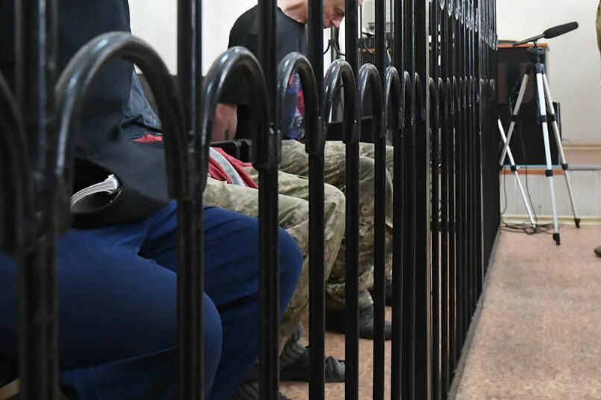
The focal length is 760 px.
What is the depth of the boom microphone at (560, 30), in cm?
424.6
